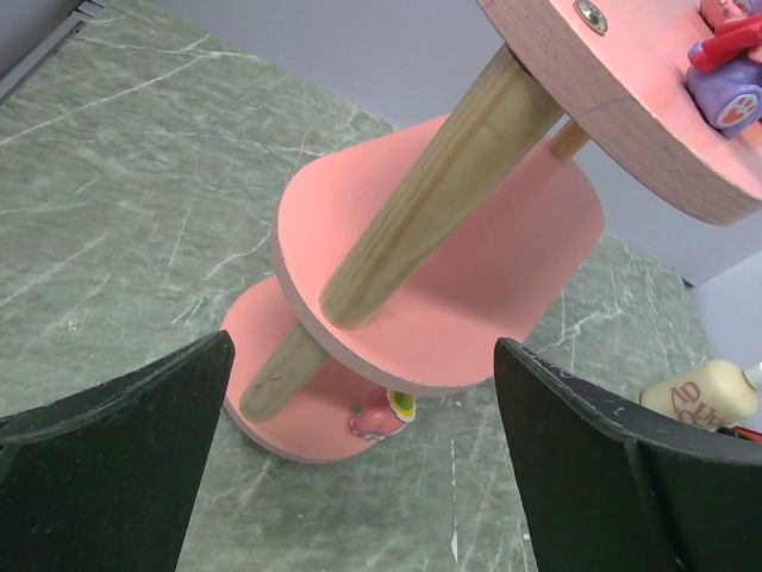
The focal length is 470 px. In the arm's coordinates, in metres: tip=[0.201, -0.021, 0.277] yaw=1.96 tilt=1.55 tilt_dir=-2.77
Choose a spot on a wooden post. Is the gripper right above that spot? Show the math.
Wooden post: at (506, 112)
Going straight down, the gripper lands at: (195, 511)
Error right in the image ≈ 0.017 m
Error up in the image ≈ 0.056 m
Image right, in the arm's axes = (cos(yaw), sin(yaw)) = (cos(1.96), sin(1.96)) = (-0.379, 0.925)
Image up, in the arm's axes = (-sin(yaw), cos(yaw)) = (-0.925, -0.379)
Move = error right × image right + error up × image up = 0.017 × (-0.379, 0.925) + 0.056 × (-0.925, -0.379) = (-0.058, -0.005) m
Target = tip + move = (0.201, -0.021) + (-0.058, -0.005) = (0.143, -0.026) m
Distance to move = √((-0.058)² + (-0.005)²) = 0.058 m
Lined up (within 0.02 m)? 0.058 ≥ 0.02, so no
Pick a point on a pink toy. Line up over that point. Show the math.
Pink toy: at (385, 411)
Going straight down, the gripper lands at: (195, 511)
Error right in the image ≈ 0.110 m
Error up in the image ≈ 0.068 m
Image right, in the arm's axes = (cos(yaw), sin(yaw)) = (cos(1.96), sin(1.96)) = (-0.379, 0.925)
Image up, in the arm's axes = (-sin(yaw), cos(yaw)) = (-0.925, -0.379)
Move = error right × image right + error up × image up = 0.110 × (-0.379, 0.925) + 0.068 × (-0.925, -0.379) = (-0.105, 0.076) m
Target = tip + move = (0.201, -0.021) + (-0.105, 0.076) = (0.096, 0.055) m
Distance to move = √((-0.105)² + 0.076²) = 0.130 m
Lined up already (within 0.02 m)? 0.130 ≥ 0.02, so no
